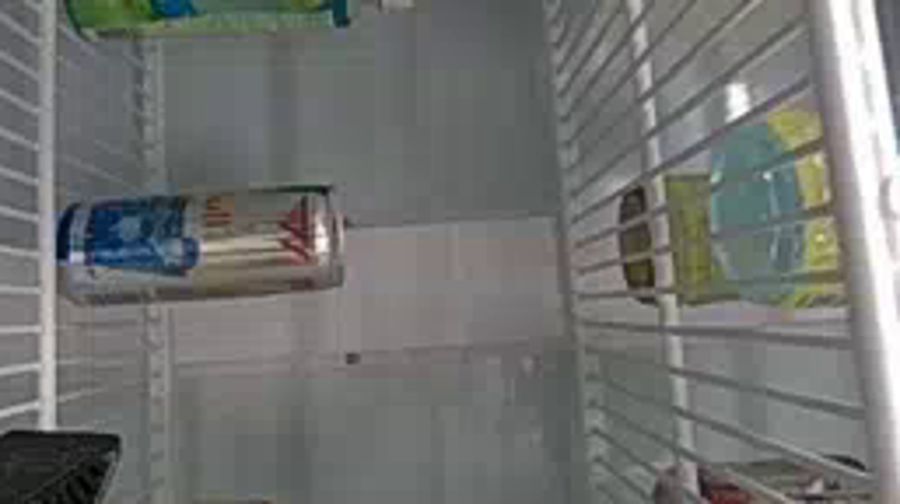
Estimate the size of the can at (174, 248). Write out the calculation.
Actual size ~ 13.1 cm
Endpoints: (57, 257), (340, 236)
Size in the image = sqrt((340 - 57)**2 + (257 - 236)**2) = 284 px
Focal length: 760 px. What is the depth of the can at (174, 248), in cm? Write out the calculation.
Depth = focal length * actual size / size in the image = 760 * 13.1 / 284 = 35.1 cm
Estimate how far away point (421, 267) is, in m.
0.508
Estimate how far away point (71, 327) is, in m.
0.406
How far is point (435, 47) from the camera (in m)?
0.536
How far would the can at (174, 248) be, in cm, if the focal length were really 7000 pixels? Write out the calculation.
Depth = focal length * actual size / size in the image = 7000 * 13.1 / 284 = 322.9 cm
